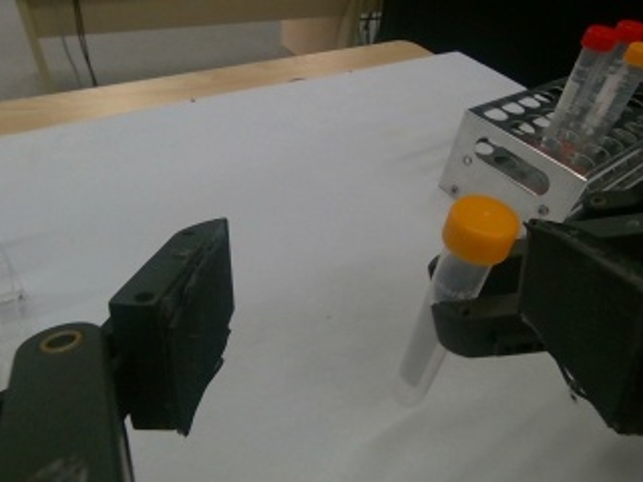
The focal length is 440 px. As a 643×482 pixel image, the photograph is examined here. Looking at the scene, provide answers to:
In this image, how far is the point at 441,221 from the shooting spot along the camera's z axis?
0.344 metres

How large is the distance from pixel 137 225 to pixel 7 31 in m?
2.427

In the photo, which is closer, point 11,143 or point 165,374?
point 165,374

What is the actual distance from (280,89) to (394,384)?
0.352 m

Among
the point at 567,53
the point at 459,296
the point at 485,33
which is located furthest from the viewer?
the point at 485,33

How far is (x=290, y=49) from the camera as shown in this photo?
2.232 m

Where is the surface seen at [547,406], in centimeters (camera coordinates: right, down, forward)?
(12.7, 9.3, 24.0)

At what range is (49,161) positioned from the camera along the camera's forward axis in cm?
34.5

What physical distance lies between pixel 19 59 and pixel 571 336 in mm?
2390

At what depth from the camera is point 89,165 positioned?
34.7 cm

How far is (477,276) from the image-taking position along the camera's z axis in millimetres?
140

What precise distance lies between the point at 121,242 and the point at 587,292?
0.925 ft

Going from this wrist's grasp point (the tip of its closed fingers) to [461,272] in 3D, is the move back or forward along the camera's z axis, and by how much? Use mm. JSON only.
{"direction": "forward", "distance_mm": 29}

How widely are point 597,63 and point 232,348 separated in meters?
0.323

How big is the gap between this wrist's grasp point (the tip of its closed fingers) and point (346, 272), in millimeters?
185

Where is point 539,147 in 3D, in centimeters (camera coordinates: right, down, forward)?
(15.1, -6.5, 29.7)

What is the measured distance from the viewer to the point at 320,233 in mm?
320

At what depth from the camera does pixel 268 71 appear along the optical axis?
54.7 centimetres

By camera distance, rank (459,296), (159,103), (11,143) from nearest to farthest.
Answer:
(459,296), (11,143), (159,103)

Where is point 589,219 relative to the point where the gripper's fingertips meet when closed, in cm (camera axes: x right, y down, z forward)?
(8.9, -1.0, 5.1)

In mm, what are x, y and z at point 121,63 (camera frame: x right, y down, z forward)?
(-873, -778, 1916)

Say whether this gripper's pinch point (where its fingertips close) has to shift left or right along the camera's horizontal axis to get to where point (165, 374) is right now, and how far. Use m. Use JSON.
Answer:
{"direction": "left", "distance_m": 0.037}

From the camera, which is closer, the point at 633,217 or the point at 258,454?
the point at 633,217

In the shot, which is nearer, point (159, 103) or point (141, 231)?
point (141, 231)

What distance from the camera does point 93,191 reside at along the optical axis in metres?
0.326

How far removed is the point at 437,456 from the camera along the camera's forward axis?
0.704 feet

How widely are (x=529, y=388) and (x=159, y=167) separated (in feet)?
1.012
